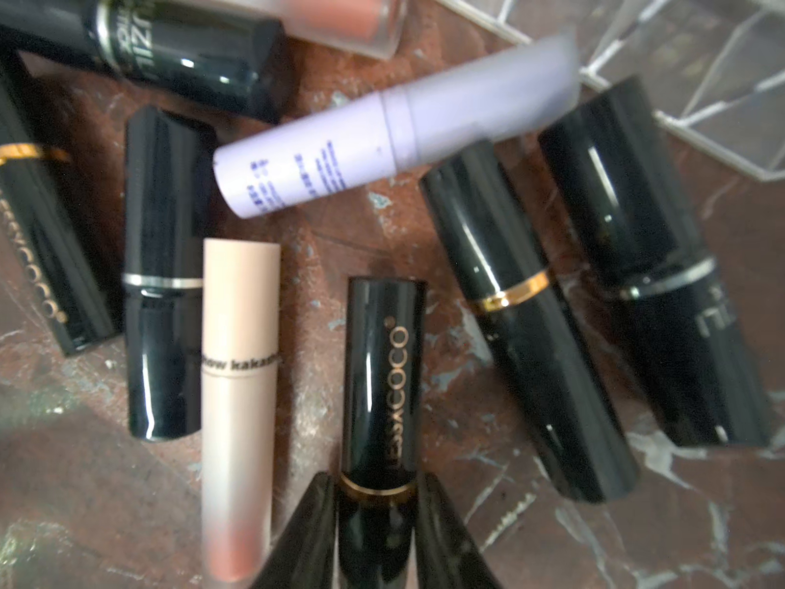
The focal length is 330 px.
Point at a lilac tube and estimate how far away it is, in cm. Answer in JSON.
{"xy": [397, 143], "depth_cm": 7.4}
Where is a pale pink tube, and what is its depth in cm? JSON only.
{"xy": [239, 387], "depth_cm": 8.2}
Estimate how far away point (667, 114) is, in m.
0.078
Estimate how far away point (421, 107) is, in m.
0.072
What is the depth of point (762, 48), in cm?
7.2
